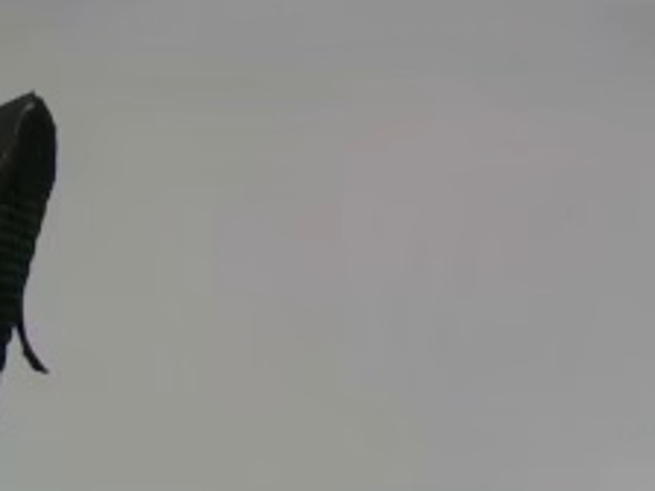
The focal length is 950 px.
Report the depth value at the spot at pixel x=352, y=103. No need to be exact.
374 millimetres
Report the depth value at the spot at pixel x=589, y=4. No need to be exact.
412 millimetres
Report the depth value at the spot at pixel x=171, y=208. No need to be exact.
338 millimetres
